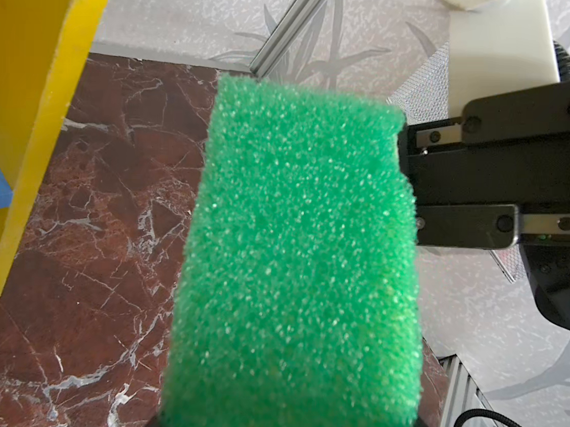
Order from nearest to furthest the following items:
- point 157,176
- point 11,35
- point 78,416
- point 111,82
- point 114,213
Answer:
point 11,35, point 78,416, point 114,213, point 157,176, point 111,82

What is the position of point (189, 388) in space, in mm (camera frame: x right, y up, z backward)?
(-24, -40, -83)

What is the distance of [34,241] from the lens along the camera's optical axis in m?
0.303

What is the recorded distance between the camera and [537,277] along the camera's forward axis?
225mm

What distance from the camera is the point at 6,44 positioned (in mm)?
142

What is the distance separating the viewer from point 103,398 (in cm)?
27.5

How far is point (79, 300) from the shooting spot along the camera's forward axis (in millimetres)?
302

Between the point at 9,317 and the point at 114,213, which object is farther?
the point at 114,213

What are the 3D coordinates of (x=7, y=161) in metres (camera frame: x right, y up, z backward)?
(-0.134, 0.023, -0.168)

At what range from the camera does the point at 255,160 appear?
0.105m

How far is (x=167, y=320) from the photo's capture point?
0.346 meters

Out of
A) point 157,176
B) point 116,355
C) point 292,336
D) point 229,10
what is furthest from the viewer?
point 229,10

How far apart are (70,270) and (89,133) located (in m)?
0.163

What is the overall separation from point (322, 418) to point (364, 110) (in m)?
0.086

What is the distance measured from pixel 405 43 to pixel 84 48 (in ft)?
2.091

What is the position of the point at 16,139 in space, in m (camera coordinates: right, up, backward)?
(-0.122, 0.031, -0.158)

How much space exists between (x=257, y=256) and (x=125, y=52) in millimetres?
539

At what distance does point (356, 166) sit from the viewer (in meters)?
0.105

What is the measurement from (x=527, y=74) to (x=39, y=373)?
1.175 ft

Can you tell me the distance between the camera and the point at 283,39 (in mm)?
741

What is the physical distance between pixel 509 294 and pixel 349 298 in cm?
68.2

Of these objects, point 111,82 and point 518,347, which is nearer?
point 111,82

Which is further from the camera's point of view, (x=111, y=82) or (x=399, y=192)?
(x=111, y=82)
